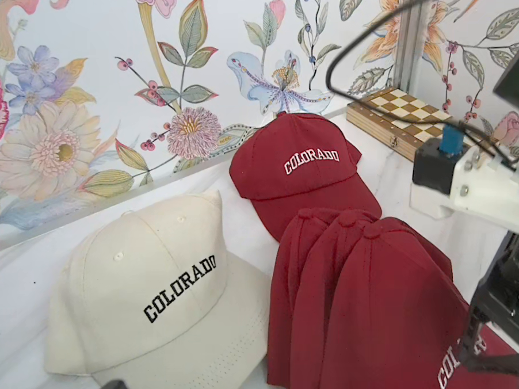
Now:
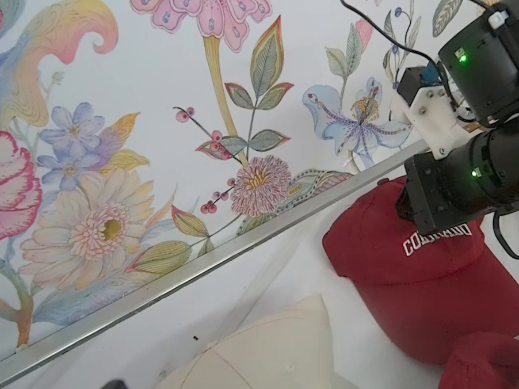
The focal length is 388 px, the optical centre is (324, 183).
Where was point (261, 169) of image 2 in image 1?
[193, 118]
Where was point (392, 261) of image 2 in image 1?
[276, 179]
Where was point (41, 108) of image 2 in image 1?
[9, 46]
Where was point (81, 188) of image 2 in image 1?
[40, 114]
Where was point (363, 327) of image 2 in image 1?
[259, 226]
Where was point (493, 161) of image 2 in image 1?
moved
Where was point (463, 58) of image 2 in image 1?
moved
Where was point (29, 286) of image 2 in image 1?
out of view
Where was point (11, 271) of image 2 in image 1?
out of view
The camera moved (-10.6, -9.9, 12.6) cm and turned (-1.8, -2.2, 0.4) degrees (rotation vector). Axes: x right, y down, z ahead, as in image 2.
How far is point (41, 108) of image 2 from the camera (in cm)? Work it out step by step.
Same point in image 1: (9, 46)
Lens distortion: small, but non-square pixels can throw off triangulation
Depth by eye ≈ 32.4 cm
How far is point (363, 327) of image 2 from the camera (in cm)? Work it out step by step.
Same point in image 1: (259, 226)
Lens distortion: small, but non-square pixels can throw off triangulation
Depth by eye ≈ 39.4 cm
